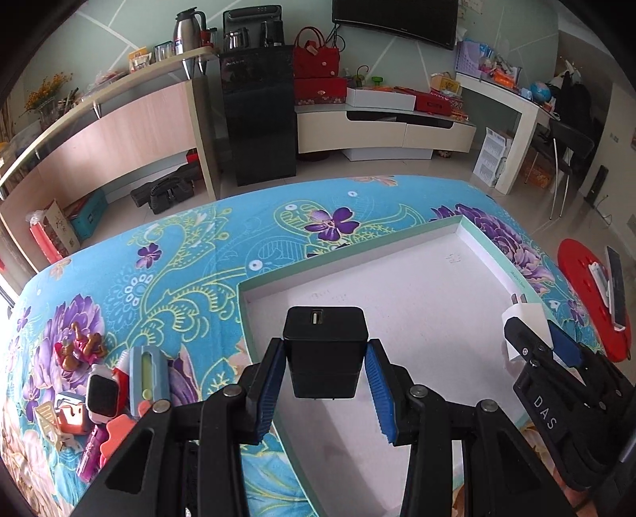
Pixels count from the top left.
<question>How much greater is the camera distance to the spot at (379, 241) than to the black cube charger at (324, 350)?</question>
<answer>13 cm</answer>
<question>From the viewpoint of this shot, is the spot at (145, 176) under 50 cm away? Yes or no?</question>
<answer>no</answer>
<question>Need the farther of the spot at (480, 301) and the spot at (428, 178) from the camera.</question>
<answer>the spot at (428, 178)</answer>
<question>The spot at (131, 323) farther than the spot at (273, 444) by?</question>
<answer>5 cm</answer>
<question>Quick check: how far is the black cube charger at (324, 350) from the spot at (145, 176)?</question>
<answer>168 cm</answer>
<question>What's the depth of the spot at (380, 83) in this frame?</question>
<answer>120 cm</answer>
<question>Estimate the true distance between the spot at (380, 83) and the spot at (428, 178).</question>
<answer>140 cm</answer>
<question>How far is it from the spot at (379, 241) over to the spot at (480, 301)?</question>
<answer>13 cm</answer>
